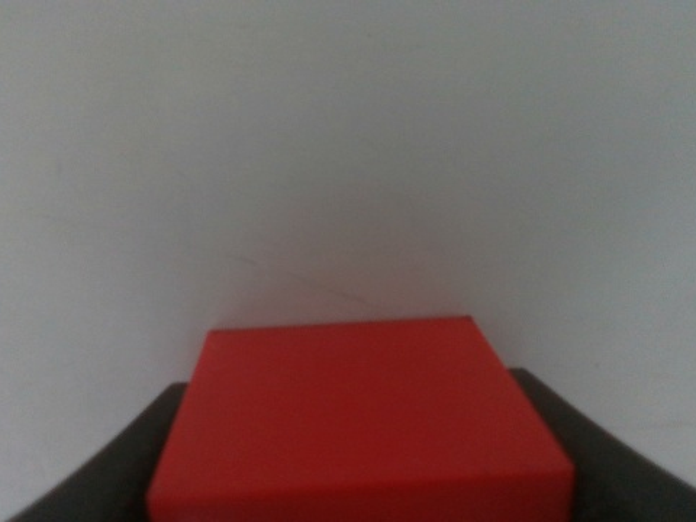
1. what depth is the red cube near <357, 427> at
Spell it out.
nine centimetres
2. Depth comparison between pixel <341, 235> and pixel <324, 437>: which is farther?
pixel <341, 235>
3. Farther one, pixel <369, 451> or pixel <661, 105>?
pixel <661, 105>
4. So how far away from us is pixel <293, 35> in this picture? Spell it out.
eleven centimetres
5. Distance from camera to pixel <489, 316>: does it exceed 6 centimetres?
yes
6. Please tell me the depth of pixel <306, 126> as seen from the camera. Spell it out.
twelve centimetres
